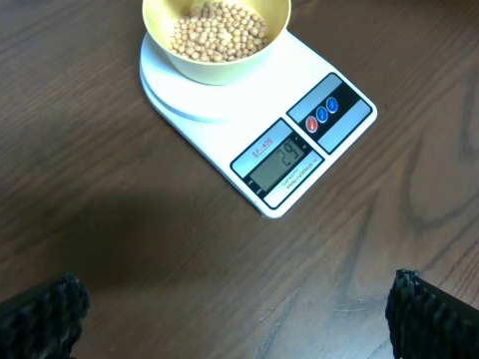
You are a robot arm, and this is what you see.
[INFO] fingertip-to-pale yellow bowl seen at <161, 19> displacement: 6.7cm to the left, 7.4cm up, 23.7cm forward
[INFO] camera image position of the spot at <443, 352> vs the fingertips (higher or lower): lower
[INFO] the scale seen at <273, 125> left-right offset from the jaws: 3.0cm to the right
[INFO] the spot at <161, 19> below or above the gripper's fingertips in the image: above
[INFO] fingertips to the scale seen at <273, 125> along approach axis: 21.2cm
